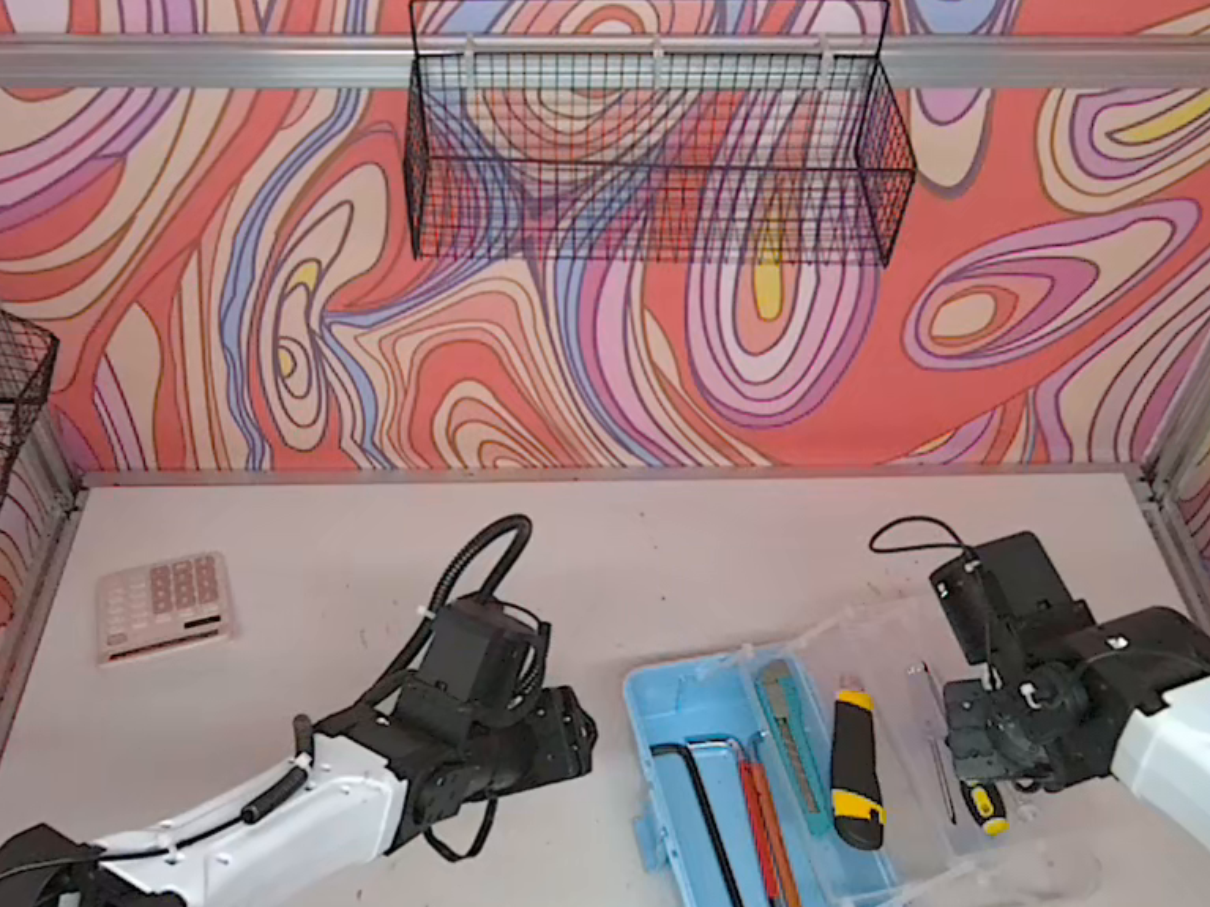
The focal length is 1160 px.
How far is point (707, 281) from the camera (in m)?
1.115
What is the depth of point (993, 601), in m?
0.658
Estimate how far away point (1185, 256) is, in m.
1.097
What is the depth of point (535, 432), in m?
1.245
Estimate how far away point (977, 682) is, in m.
0.759
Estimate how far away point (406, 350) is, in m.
1.164
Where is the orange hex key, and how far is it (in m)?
(787, 879), 0.934 m
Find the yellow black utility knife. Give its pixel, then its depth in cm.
(858, 819), 88.1 cm
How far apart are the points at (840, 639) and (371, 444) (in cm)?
55.6
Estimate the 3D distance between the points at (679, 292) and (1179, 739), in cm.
71.4
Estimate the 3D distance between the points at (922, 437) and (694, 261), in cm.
34.3
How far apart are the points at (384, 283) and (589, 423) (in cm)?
26.6
